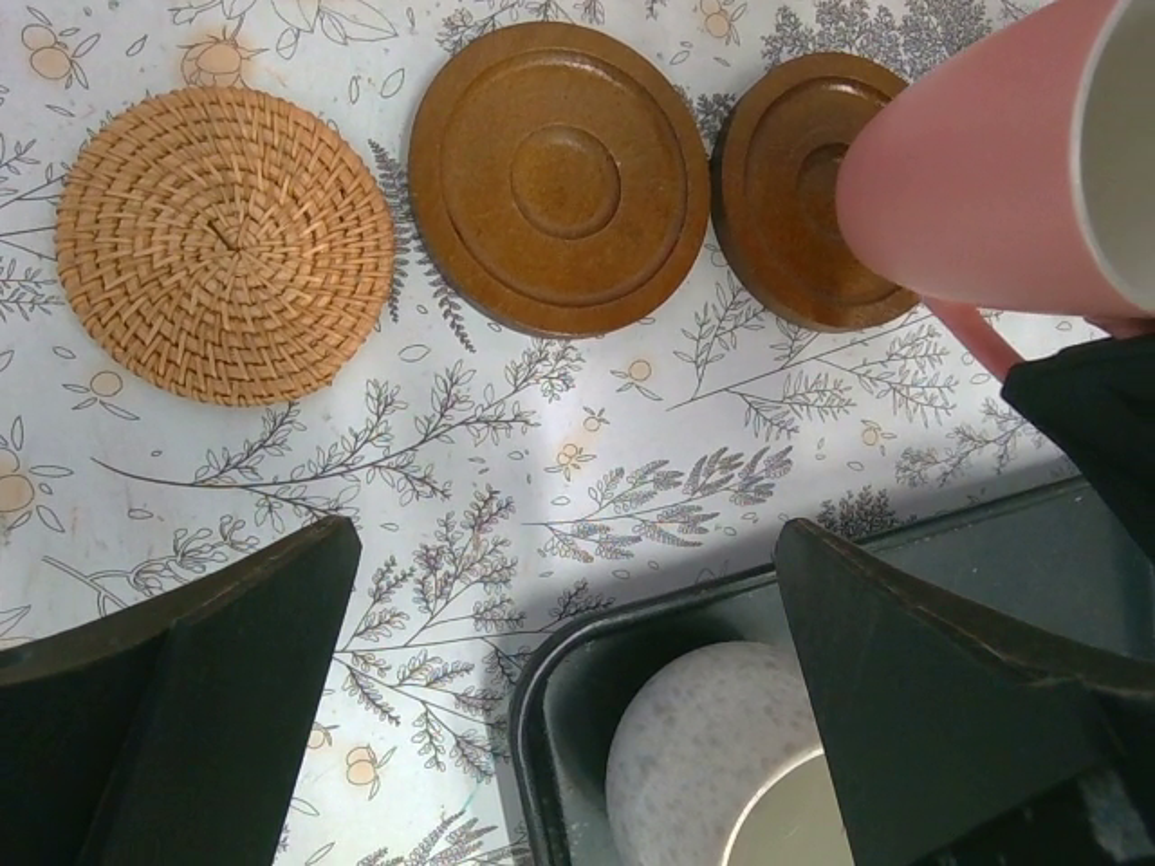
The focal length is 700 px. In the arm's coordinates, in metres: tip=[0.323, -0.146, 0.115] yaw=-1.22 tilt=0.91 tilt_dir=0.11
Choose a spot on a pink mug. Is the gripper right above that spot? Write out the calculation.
Pink mug: at (975, 181)
Going straight down, the gripper lands at: (482, 495)
Error right in the picture ≈ 0.106 m
Error up in the picture ≈ 0.086 m
Picture right, in the arm's axes = (cos(yaw), sin(yaw)) = (cos(-1.22), sin(-1.22)) = (0.344, -0.939)
Picture up, in the arm's axes = (-sin(yaw), cos(yaw)) = (0.939, 0.344)
Move = error right × picture right + error up × picture up = 0.106 × (0.344, -0.939) + 0.086 × (0.939, 0.344) = (0.117, -0.070) m
Target = tip + move = (0.323, -0.146) + (0.117, -0.070) = (0.440, -0.216) m
Distance to move = √(0.117² + (-0.070)²) = 0.136 m
Lined up (within 0.02 m)? 0.136 ≥ 0.02, so no
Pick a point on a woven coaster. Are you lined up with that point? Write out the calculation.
Woven coaster: at (226, 244)
Going straight down, the gripper lands at: (482, 495)
Error right in the picture ≈ -0.082 m
Error up in the picture ≈ 0.081 m
Picture right, in the arm's axes = (cos(yaw), sin(yaw)) = (cos(-1.22), sin(-1.22)) = (0.344, -0.939)
Picture up, in the arm's axes = (-sin(yaw), cos(yaw)) = (0.939, 0.344)
Move = error right × picture right + error up × picture up = -0.082 × (0.344, -0.939) + 0.081 × (0.939, 0.344) = (0.048, 0.105) m
Target = tip + move = (0.323, -0.146) + (0.048, 0.105) = (0.371, -0.041) m
Distance to move = √(0.048² + 0.105²) = 0.115 m
Lined up (within 0.02 m)? 0.115 ≥ 0.02, so no
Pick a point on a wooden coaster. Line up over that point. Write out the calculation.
Wooden coaster: at (785, 201)
Going straight down, the gripper lands at: (482, 495)
Error right in the picture ≈ 0.115 m
Error up in the picture ≈ 0.113 m
Picture right, in the arm's axes = (cos(yaw), sin(yaw)) = (cos(-1.22), sin(-1.22)) = (0.344, -0.939)
Picture up, in the arm's axes = (-sin(yaw), cos(yaw)) = (0.939, 0.344)
Move = error right × picture right + error up × picture up = 0.115 × (0.344, -0.939) + 0.113 × (0.939, 0.344) = (0.146, -0.069) m
Target = tip + move = (0.323, -0.146) + (0.146, -0.069) = (0.469, -0.215) m
Distance to move = √(0.146² + (-0.069)²) = 0.161 m
Already lined up (within 0.02 m)? 0.161 ≥ 0.02, so no
